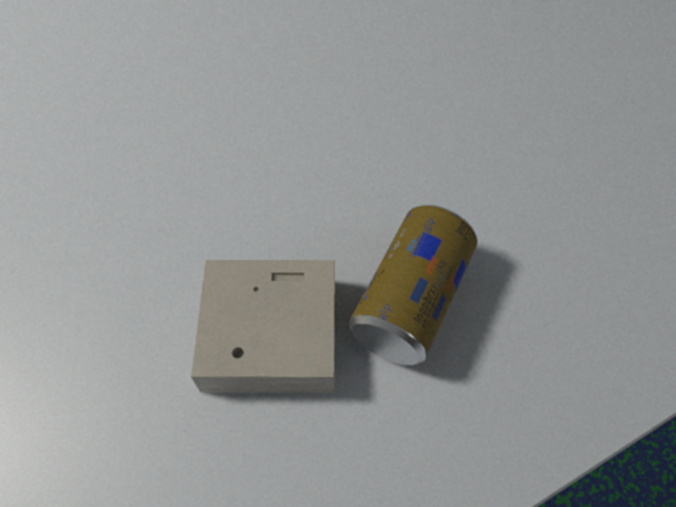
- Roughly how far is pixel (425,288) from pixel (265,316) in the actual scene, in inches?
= 5
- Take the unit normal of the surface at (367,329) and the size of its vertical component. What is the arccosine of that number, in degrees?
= 89
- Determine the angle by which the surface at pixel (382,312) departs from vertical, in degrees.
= 74
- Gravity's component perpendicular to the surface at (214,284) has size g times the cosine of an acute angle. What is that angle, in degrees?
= 0
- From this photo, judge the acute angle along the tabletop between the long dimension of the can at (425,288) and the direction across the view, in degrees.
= 63
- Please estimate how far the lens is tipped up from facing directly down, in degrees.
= 30
